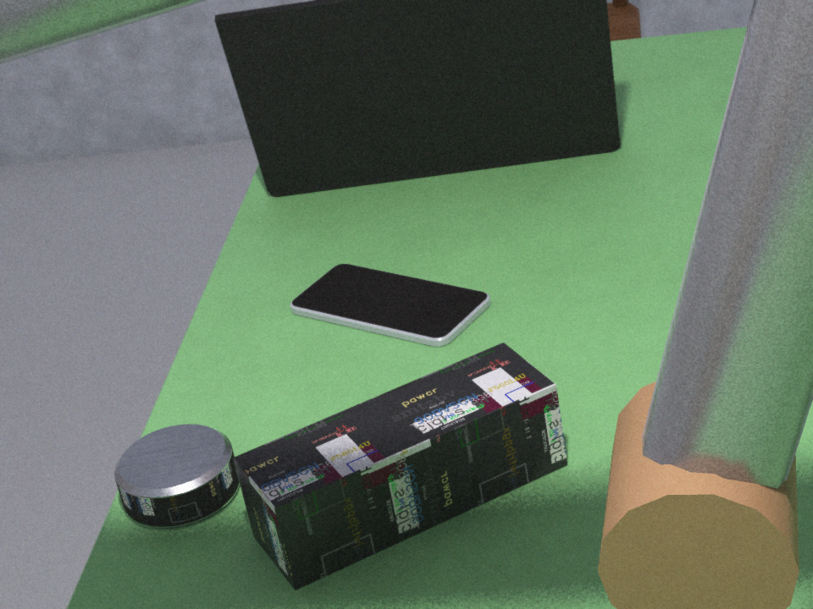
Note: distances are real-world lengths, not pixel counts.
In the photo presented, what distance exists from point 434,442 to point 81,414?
189.6 cm

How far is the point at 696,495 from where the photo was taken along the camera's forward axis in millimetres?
731

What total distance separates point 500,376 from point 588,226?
34.2 centimetres

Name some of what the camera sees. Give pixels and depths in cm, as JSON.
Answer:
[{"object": "phone", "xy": [391, 304], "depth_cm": 137.4}, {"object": "can", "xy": [177, 476], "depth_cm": 116.5}]

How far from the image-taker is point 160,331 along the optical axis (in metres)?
3.104

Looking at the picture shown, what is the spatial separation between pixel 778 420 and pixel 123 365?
7.837 feet

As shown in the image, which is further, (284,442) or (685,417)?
(284,442)

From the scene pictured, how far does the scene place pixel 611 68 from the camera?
4.898 feet

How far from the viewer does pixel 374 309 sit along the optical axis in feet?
4.502

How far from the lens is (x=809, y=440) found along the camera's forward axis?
3.746ft

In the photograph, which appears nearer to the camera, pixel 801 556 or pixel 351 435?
pixel 801 556

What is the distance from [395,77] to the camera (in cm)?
149.6

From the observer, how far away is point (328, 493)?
1073mm

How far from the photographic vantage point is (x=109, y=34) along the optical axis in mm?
3690

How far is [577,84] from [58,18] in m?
0.884

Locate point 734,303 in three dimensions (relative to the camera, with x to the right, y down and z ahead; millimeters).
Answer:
(136, -1, 697)

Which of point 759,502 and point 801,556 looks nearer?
point 759,502

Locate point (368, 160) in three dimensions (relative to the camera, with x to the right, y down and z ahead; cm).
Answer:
(-3.5, -13.5, 156.8)
